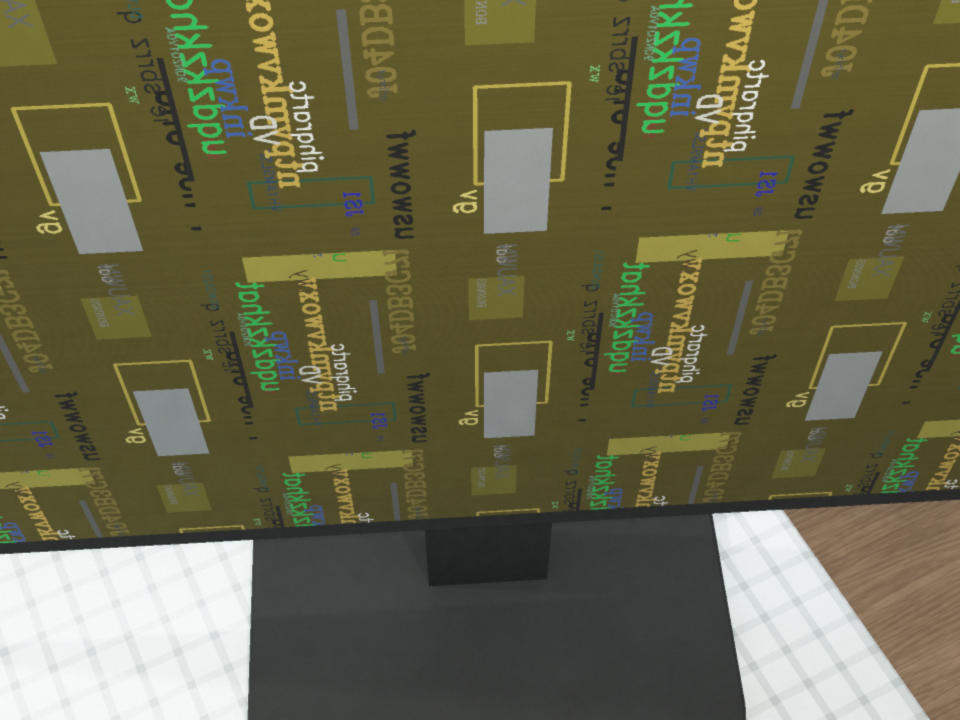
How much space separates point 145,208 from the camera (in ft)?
1.304

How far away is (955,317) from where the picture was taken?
1.541 feet

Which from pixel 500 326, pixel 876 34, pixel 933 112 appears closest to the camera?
pixel 876 34

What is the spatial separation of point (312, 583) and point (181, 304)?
9.57 inches

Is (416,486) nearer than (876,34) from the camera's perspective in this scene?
No

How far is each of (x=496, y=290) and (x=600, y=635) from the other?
9.70 inches

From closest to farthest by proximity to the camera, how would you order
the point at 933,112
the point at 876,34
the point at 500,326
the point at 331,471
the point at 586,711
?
the point at 876,34, the point at 933,112, the point at 500,326, the point at 331,471, the point at 586,711

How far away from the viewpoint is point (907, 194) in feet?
1.357

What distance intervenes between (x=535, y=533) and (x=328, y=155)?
0.268m

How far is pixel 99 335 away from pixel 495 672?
26.3 cm

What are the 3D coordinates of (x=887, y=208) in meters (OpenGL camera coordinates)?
(0.123, 0.046, -0.419)

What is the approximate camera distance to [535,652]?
2.058 feet

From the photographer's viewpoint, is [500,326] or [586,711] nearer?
[500,326]

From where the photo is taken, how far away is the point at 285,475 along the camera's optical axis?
0.530 m

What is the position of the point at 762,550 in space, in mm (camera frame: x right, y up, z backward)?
(135, -91, -666)

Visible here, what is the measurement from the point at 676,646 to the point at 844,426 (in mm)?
154

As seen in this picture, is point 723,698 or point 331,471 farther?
point 723,698

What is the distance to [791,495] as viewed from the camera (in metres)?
0.570

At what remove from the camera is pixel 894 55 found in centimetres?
36.5

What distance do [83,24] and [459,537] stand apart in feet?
1.057

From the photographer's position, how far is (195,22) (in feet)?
1.119

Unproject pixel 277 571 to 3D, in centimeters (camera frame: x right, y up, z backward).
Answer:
(-9.5, -9.9, -65.0)

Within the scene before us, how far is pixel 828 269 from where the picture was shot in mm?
442
